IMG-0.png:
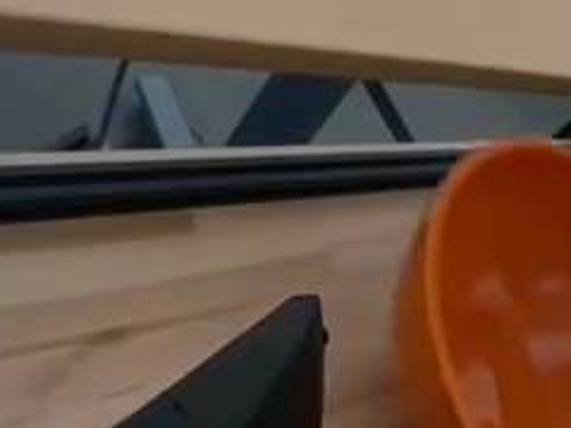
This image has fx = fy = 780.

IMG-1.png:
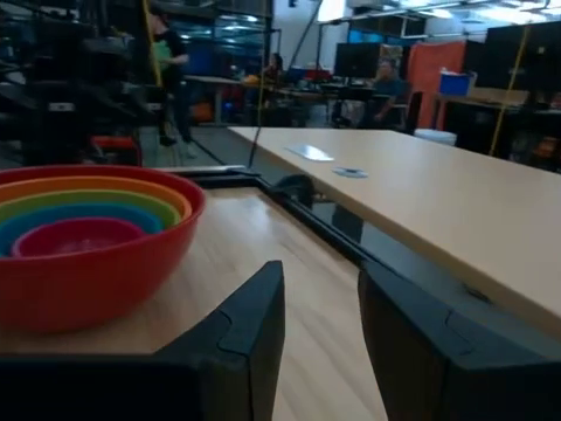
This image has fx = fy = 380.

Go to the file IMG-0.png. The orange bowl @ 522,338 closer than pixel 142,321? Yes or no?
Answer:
no
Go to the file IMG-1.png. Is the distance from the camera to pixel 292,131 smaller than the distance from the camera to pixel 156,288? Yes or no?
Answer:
no
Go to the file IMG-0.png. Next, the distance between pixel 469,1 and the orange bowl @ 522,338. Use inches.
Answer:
13.6 inches
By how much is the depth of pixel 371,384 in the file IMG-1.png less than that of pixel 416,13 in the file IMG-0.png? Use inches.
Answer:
11.8 inches
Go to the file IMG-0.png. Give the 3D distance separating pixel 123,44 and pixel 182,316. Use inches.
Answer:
6.4 inches
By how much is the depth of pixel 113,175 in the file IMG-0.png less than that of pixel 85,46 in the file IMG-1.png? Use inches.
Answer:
4.5 inches
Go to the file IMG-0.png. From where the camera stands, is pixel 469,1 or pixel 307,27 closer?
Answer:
pixel 307,27
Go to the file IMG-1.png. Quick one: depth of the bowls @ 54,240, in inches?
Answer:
15.8 inches
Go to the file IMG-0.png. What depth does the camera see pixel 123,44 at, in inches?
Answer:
17.8 inches
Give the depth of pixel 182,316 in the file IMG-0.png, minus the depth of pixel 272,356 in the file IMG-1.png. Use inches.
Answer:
12.1 inches
